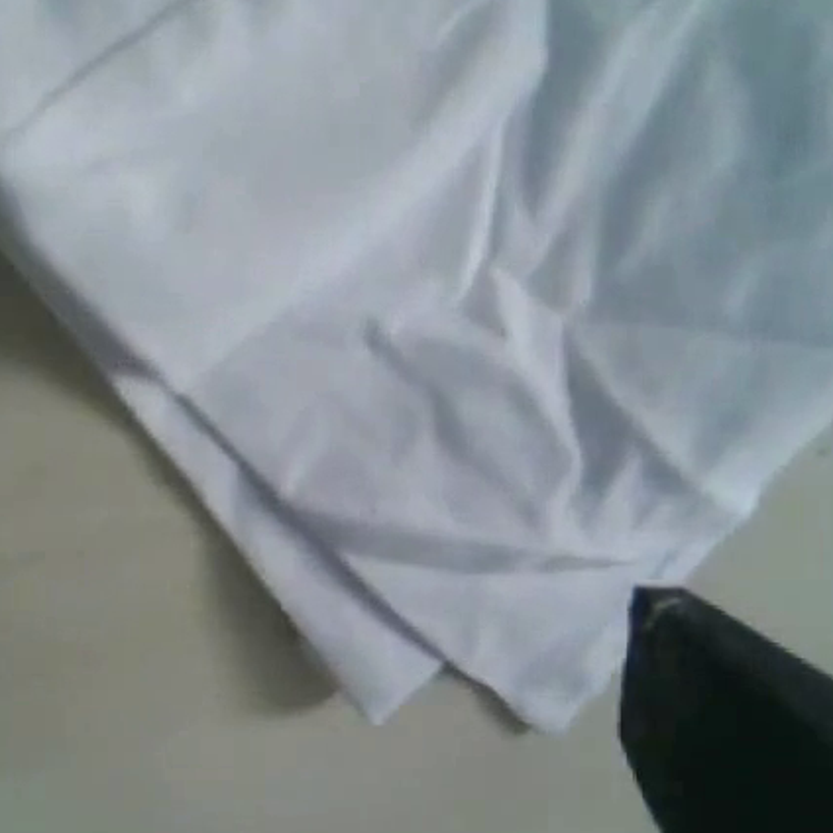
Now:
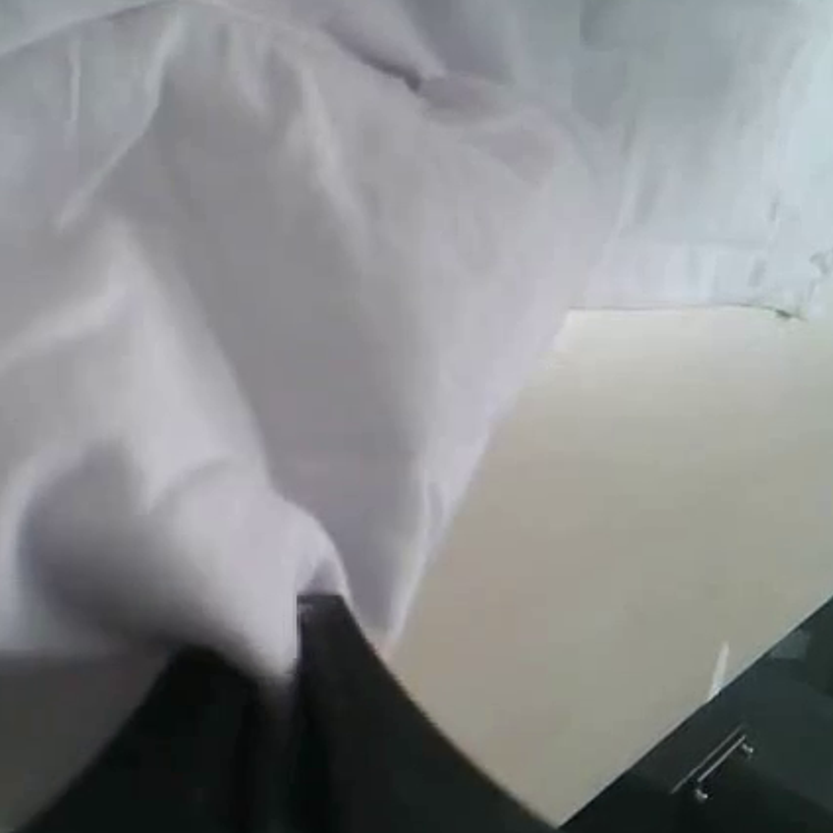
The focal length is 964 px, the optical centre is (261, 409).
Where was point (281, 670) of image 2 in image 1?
moved
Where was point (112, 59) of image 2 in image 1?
out of view
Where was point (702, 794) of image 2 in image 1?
out of view
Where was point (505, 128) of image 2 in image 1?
out of view
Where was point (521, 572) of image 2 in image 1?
out of view
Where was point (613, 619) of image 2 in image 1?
out of view
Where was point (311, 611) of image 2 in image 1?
on the gripper
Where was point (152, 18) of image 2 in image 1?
out of view
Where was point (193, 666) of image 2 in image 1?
on the gripper
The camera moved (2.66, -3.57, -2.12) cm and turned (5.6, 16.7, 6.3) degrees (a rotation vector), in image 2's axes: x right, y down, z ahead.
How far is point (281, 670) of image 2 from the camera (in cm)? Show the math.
In image 1: it moved, so can't triangulate
Depth ≈ 9.8 cm
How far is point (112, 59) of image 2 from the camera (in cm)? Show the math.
In image 1: out of view, so can't triangulate
Depth ≈ 18.3 cm
